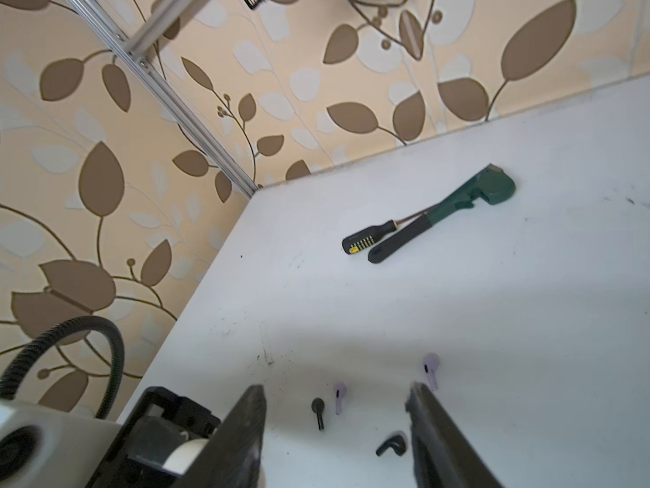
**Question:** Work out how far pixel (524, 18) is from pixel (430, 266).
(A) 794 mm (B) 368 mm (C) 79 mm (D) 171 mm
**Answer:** B

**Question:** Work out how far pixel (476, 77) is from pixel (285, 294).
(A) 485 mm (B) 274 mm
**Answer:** A

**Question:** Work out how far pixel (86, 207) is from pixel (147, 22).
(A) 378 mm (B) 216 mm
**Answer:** A

